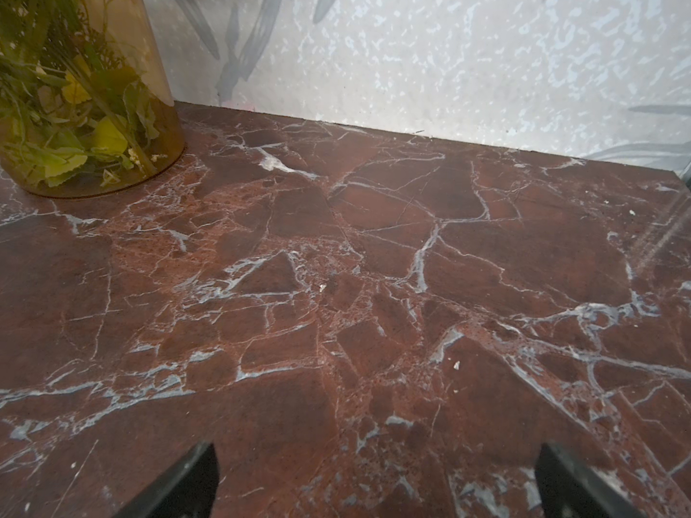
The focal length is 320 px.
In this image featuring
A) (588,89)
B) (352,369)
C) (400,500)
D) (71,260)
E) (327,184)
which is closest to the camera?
(400,500)

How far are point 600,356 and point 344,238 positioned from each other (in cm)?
19.5

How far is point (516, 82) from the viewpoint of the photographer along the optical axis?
1.177 ft

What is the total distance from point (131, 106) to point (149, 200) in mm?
73

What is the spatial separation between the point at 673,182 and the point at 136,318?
1.685 feet

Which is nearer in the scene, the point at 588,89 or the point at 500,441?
the point at 500,441

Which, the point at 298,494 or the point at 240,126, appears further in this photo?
the point at 240,126

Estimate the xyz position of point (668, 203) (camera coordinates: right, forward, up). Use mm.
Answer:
(326, 300, 53)

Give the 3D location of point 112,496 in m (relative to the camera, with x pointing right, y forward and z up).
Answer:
(-0.104, 0.154, -0.100)

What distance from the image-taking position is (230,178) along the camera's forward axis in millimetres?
325

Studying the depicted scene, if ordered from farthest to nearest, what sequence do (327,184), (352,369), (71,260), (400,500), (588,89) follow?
(588,89), (327,184), (71,260), (352,369), (400,500)

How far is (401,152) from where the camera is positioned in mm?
361

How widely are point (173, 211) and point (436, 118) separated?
0.31 meters

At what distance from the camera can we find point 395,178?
1.077 feet

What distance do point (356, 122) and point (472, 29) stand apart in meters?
0.16

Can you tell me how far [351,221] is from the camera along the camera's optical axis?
0.931 ft

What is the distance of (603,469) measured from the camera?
152 millimetres

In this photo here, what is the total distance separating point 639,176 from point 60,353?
0.52 m

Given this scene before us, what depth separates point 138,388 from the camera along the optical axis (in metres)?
0.19

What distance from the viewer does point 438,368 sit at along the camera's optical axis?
0.627 ft

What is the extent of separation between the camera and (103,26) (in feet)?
0.87

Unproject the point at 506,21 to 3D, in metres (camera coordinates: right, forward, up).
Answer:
(0.169, 0.331, 0.231)
